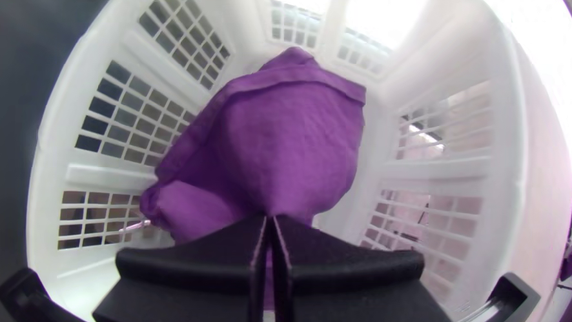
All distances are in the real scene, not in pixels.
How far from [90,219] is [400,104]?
0.499 metres

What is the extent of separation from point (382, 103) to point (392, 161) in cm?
12.1

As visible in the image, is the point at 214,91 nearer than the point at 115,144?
No

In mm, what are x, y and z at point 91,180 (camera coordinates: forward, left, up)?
(173, 211, -22)

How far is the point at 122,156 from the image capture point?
0.215 meters

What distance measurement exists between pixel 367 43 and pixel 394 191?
0.237 metres

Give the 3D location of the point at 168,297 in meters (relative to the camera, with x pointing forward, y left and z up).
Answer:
(0.035, 0.023, -0.028)

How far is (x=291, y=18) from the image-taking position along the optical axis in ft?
0.983

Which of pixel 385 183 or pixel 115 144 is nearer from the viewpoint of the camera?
pixel 115 144

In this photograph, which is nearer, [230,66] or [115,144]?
[115,144]

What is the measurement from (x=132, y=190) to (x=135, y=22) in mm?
213

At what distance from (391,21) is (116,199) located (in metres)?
0.437

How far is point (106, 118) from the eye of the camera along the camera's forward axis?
17.5cm

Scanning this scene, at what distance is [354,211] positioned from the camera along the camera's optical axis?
36.8cm

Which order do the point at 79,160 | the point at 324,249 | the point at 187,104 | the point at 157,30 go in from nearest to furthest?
the point at 324,249 < the point at 79,160 < the point at 157,30 < the point at 187,104

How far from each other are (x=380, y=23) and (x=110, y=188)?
1.362 feet

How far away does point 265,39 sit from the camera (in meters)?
0.355

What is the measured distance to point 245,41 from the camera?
351 millimetres

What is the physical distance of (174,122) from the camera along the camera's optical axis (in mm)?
290

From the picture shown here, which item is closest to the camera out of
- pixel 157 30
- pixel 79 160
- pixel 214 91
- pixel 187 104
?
pixel 79 160

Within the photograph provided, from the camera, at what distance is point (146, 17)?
17.1cm

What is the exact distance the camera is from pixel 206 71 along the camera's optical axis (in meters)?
0.322

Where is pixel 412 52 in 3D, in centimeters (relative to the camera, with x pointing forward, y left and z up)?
(26.9, -19.6, 16.2)
